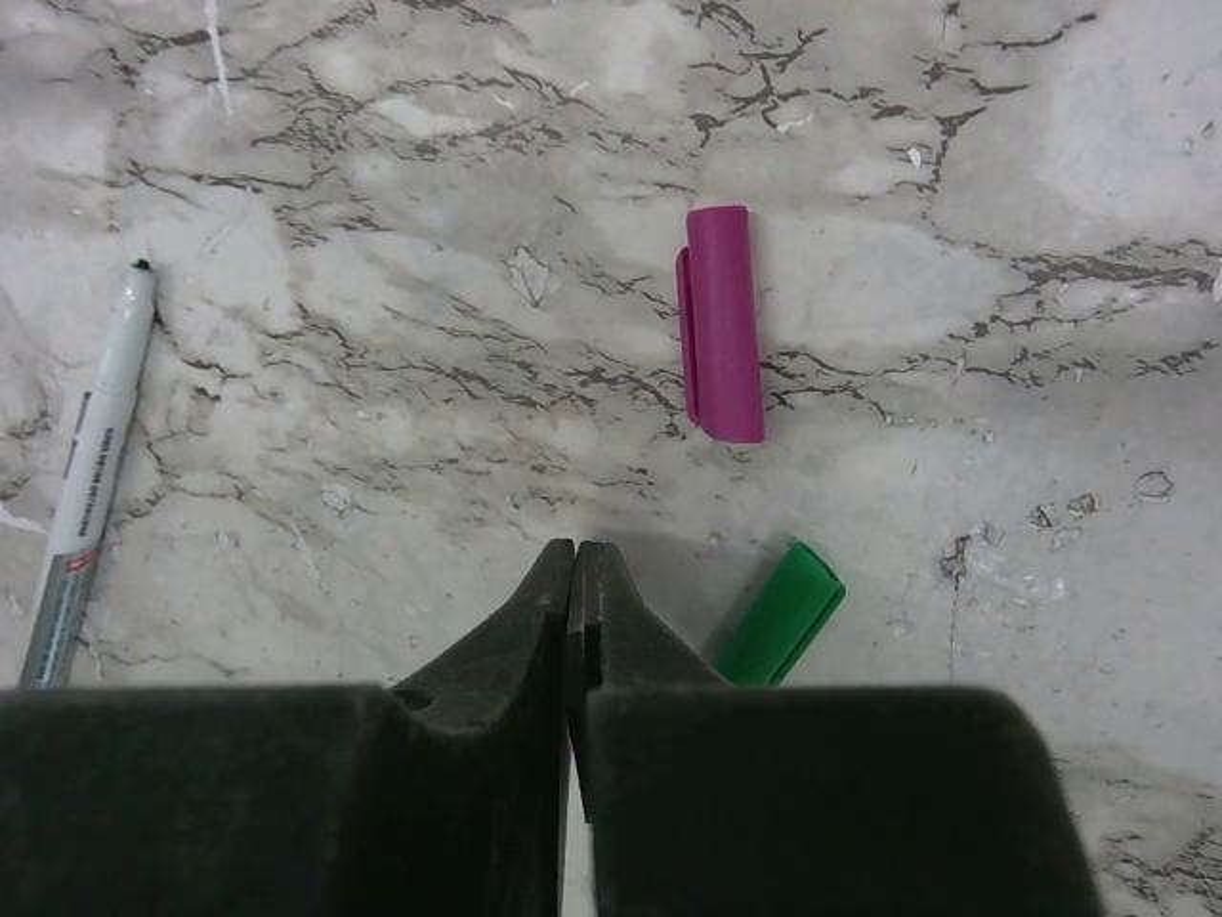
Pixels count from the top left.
Q: Give me a length estimate for the magenta cap. (in meters) Leave out the unit.
A: 0.040
Q: what depth is the magenta cap at
(in meters) Leave out the unit.
A: 0.135
Q: In the real world, how wide is the magenta cap, in meters? Leave out the unit.
A: 0.015
Q: Next, the distance between the white pen seen at (90, 472) and the magenta cap seen at (722, 383). (in meters) Leave out the unit.
A: 0.148
